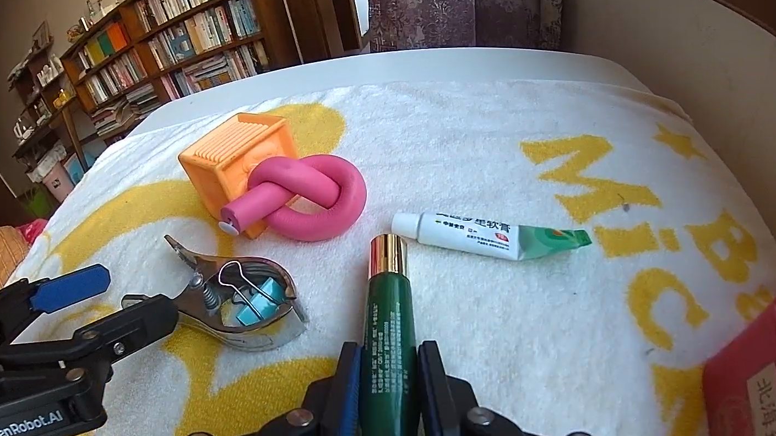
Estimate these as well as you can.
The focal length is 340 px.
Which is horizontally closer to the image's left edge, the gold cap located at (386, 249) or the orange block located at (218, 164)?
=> the orange block
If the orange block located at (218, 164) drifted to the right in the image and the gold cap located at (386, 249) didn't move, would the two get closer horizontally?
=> yes
